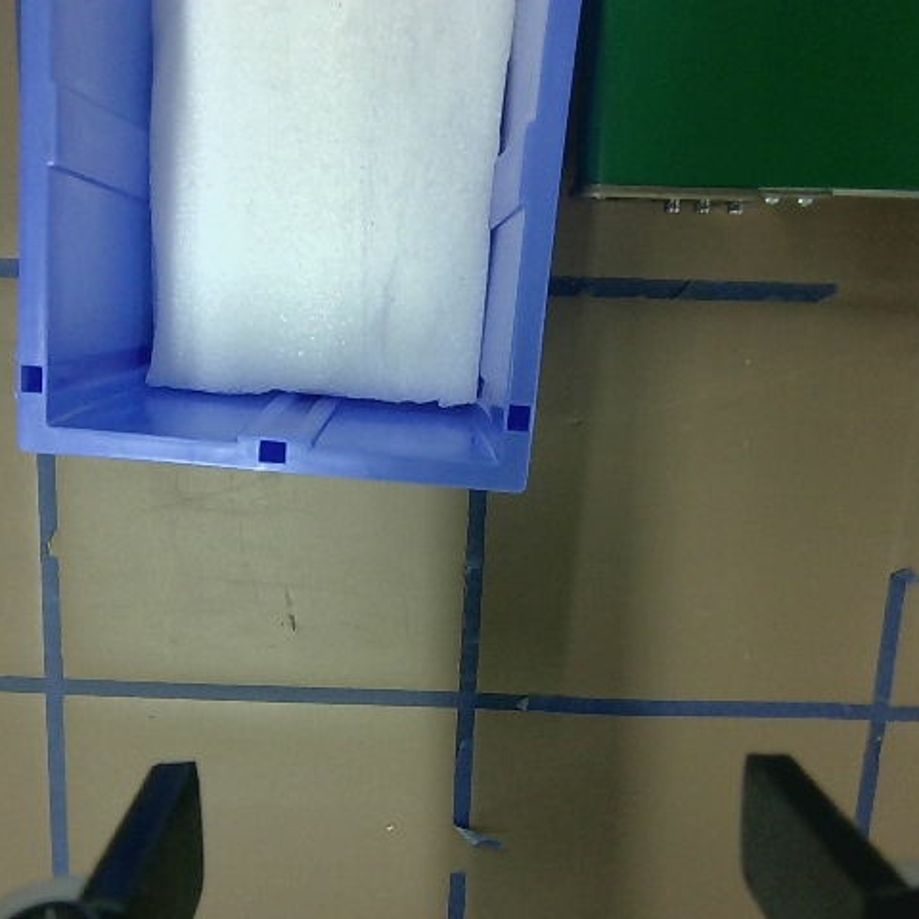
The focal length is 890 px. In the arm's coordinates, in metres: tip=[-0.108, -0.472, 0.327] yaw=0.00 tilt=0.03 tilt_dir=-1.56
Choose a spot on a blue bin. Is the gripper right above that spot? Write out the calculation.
Blue bin: pixel (87, 397)
Spot straight below the gripper: (422, 479)
Offset right in the picture ≈ -0.146 m
Offset up in the picture ≈ 0.057 m
Picture right, in the arm's axes = (cos(yaw), sin(yaw)) = (cos(0.00), sin(0.00)) = (1.000, 0.000)
Picture up, in the arm's axes = (-sin(yaw), cos(yaw)) = (0.000, 1.000)
Move = offset right × picture right + offset up × picture up = -0.146 × (1.000, 0.000) + 0.057 × (0.000, 1.000) = (-0.146, 0.057) m
Target = tip + move = (-0.108, -0.472) + (-0.146, 0.057) = (-0.254, -0.415) m
Length of the move = √((-0.146)² + 0.057²) = 0.157 m
Lined up (within 0.02 m)? 0.157 ≥ 0.02, so no
